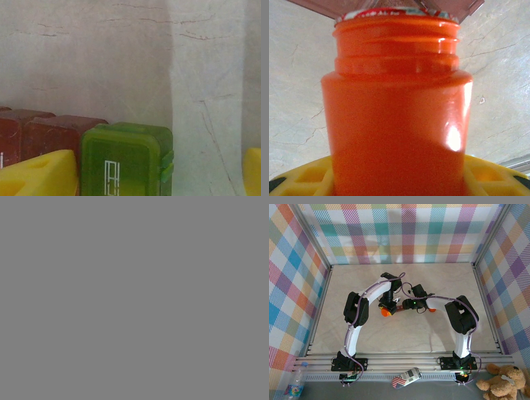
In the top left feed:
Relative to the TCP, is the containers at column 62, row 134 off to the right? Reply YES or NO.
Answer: NO
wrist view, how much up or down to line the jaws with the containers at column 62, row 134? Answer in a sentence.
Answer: According to the wrist camera, the containers at column 62, row 134 sits relative to the claw's center line at 9 mm up.
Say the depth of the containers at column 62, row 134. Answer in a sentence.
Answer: The z-distance from the camera to the containers at column 62, row 134 is 93 mm.
